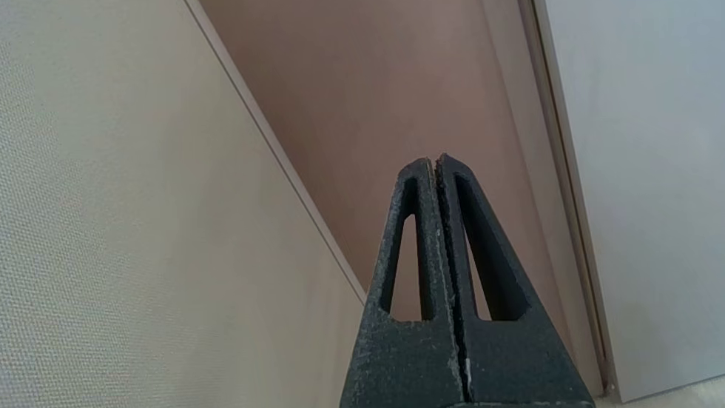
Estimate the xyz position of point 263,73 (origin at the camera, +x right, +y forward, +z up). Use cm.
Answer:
(-11.3, 55.1, 14.9)

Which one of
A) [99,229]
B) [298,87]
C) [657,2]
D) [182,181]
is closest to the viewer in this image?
[99,229]

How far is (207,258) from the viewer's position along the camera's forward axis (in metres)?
0.326

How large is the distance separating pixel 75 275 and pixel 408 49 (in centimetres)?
40.2

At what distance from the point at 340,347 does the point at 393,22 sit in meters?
0.344

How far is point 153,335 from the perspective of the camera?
0.258 meters

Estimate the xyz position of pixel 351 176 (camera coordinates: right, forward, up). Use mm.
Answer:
(-13, 613, 35)

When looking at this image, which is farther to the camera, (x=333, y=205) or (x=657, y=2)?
(x=333, y=205)

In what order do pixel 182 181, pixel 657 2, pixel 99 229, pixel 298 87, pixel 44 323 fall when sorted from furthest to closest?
1. pixel 298 87
2. pixel 657 2
3. pixel 182 181
4. pixel 99 229
5. pixel 44 323

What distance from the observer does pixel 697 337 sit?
2.158ft

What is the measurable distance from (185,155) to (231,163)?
61 mm

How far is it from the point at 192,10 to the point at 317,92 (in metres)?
0.175

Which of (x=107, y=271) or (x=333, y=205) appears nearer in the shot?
(x=107, y=271)

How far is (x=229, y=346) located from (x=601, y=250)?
18.87 inches

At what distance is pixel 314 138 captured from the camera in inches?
23.22

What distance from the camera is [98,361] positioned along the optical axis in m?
0.222

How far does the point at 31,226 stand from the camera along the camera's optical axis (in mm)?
213

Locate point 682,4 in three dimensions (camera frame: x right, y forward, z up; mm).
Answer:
(308, 436, 192)

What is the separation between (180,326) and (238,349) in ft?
0.187

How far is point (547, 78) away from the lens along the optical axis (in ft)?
1.628

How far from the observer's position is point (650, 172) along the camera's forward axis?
53.2cm

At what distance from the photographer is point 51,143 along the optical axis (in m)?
0.236
